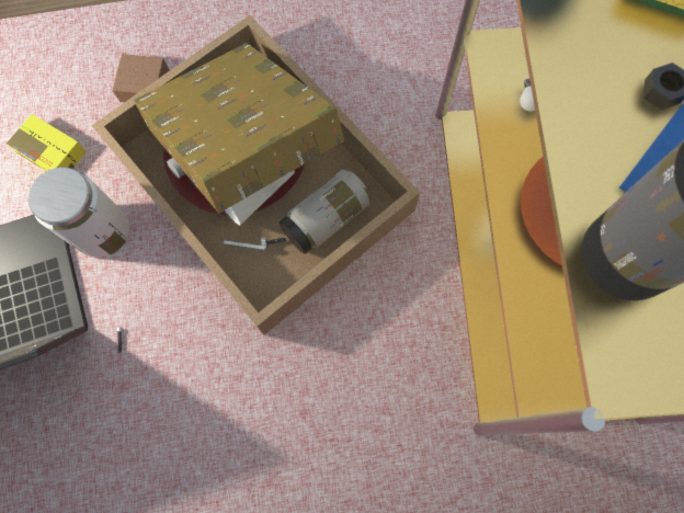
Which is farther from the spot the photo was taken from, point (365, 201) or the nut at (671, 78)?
Point (365, 201) is deeper.
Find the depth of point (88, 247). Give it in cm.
Somewhere near 89.3 cm.
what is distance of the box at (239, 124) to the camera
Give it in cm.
That's 82.3 cm.
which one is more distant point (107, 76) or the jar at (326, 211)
It would be point (107, 76).
